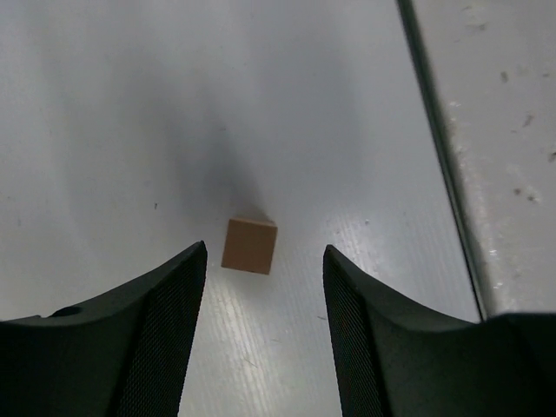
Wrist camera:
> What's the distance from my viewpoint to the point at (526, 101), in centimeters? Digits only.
22.6
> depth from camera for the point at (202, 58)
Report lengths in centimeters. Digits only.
21.5
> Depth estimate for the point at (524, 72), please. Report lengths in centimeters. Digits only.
22.4
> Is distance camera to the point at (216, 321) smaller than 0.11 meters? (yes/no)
No.
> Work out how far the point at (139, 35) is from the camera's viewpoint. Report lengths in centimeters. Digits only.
21.2
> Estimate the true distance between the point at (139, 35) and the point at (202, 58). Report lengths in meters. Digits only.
0.042
